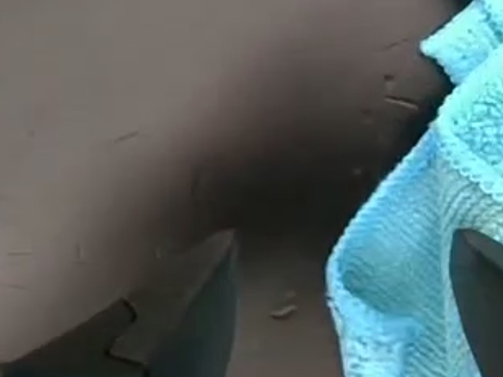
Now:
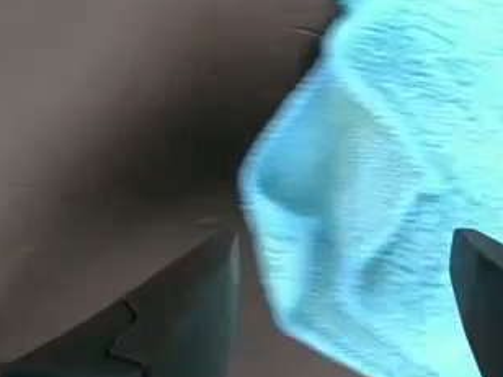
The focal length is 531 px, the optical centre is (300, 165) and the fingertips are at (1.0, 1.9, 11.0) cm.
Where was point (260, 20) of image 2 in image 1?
[352, 90]
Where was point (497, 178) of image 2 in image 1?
out of view
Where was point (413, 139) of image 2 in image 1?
out of view
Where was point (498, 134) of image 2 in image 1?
out of view
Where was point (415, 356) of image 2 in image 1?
out of view
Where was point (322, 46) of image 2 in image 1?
[427, 120]
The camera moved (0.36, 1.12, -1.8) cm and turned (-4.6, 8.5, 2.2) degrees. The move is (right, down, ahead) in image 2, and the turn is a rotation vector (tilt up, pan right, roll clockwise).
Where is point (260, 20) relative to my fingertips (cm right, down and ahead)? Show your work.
In image 1: (352, 90)
Lens distortion: small
With the camera's turn undone = (352, 90) rotated by (4.6, -8.5, -2.2) degrees = (269, 46)
Shift in y = 46 - 20 = 26 px
Pixels from centre = 46 - 165 = -119 px
Depth = (focal length * move down - pixels from centre * move ahead) / shift = (531 * 1.12 - (-119) * (-1.8)) / 26 = (594.72 - 214.2) / 26 = 380.52 / 26 = 14.6 cm
Right of the camera = (x - centre x) * depth / focal length = (260 - 300) * 14.6 / 531 = -1.1 cm
Down from the camera = (y - centre y) * depth / focal length = (20 - 165) * 14.6 / 531 = -4.0 cm
From the fingertips = (right, down, depth) - fingertips = (-1.1, -4.0, 14.6) - (1.0, 1.9, 11.0) = (-2.1, -5.9, 3.6) cm
If I closed now, would that point be between the fingertips? no
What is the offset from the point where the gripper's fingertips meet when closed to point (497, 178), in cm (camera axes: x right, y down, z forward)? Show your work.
In image 1: out of view, so can't triangulate
Depth ~ 16.1 cm
Right of the camera = (x - centre x) * depth / focal length = (497 - 300) * 16.1 / 531 = 6.0 cm
Down from the camera = (y - centre y) * depth / focal length = (178 - 165) * 16.1 / 531 = 0.4 cm
From the fingertips = (right, down, depth) - fingertips = (6.0, 0.4, 16.1) - (1.0, 1.9, 11.0) = (5.0, -1.5, 5.1) cm
If I closed now, would that point be between the fingertips? no
